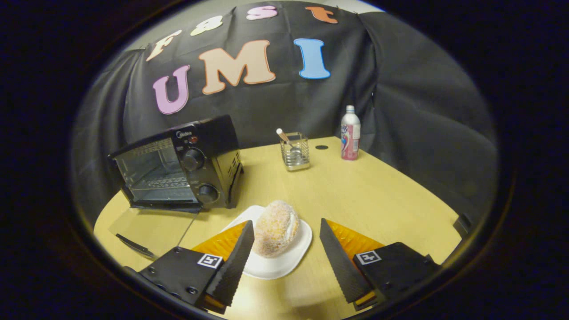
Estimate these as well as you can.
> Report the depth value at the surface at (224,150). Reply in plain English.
The distance between the lens and the surface at (224,150) is 290 millimetres.
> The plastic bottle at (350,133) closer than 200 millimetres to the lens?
nope
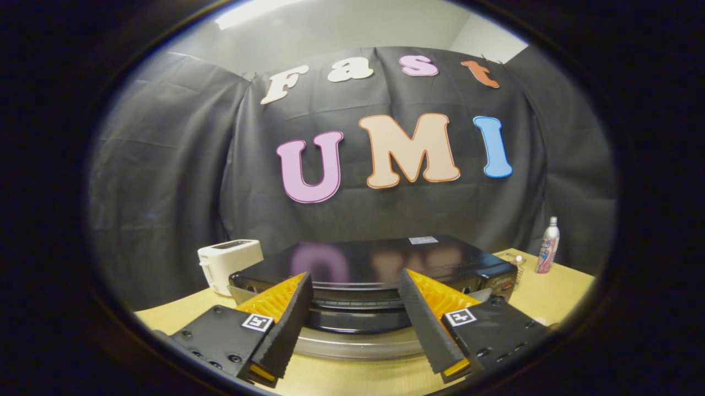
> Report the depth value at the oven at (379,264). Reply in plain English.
The distance between the lens and the oven at (379,264) is 219 millimetres.
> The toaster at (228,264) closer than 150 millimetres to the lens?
nope
